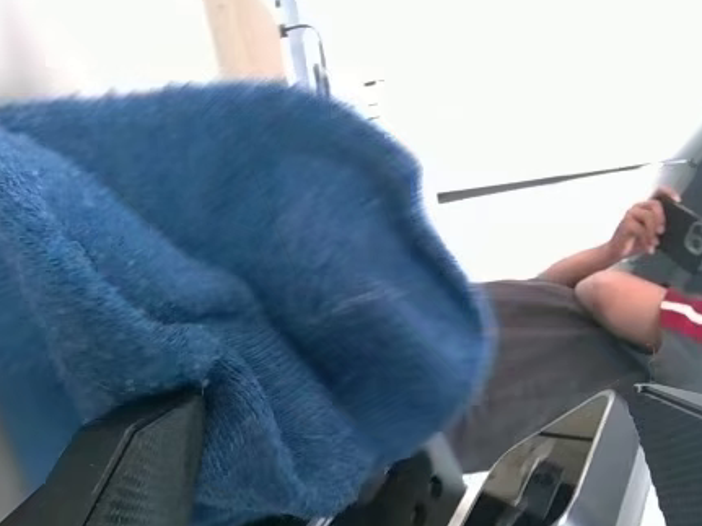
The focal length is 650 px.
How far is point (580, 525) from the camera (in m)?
0.113
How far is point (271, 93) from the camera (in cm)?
11.6
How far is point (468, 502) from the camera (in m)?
0.153
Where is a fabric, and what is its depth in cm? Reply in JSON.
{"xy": [230, 240], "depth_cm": 11.7}
